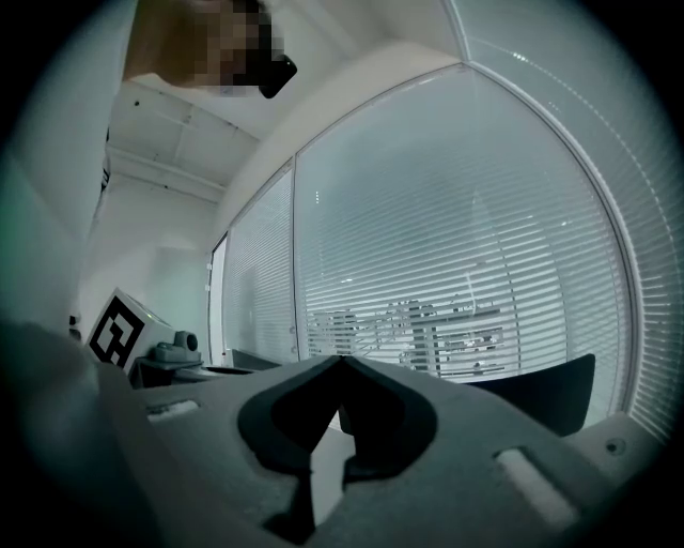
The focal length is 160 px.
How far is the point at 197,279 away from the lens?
1854mm

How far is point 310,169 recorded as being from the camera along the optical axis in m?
0.822

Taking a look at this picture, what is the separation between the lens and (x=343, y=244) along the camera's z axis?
602mm

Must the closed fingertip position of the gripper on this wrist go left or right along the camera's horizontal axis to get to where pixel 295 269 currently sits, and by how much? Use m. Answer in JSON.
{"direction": "left", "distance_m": 0.218}

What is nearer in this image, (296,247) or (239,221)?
(296,247)

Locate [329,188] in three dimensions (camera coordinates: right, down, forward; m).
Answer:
(-0.061, -0.390, 0.697)

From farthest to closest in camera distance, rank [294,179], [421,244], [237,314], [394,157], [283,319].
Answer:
[237,314]
[294,179]
[283,319]
[394,157]
[421,244]

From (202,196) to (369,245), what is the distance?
3092 mm

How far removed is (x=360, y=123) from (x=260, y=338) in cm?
132.4

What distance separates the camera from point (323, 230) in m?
0.680

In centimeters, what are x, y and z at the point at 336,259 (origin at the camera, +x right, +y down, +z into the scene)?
(-2.6, -5.1, 61.4)

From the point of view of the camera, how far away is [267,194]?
1096 millimetres

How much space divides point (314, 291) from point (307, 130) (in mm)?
1201

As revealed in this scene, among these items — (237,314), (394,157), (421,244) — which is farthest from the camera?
(237,314)

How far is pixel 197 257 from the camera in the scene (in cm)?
192.4

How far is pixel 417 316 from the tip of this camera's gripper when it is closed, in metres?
0.381

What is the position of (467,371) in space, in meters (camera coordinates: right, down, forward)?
(0.316, 0.251, 0.309)

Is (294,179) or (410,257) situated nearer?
(410,257)

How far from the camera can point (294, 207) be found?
0.839 metres

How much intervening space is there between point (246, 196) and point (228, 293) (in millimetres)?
977

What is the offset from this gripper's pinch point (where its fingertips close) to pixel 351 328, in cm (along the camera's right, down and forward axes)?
(3.5, 13.6, 42.7)

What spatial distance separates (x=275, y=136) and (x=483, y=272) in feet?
6.809

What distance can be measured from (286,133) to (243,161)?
1238 mm

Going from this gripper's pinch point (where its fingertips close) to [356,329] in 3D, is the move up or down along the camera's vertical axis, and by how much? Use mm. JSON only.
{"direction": "down", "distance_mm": 135}

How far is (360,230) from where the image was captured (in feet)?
1.860

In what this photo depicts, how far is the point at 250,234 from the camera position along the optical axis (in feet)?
3.764

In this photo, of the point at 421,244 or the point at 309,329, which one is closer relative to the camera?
the point at 421,244
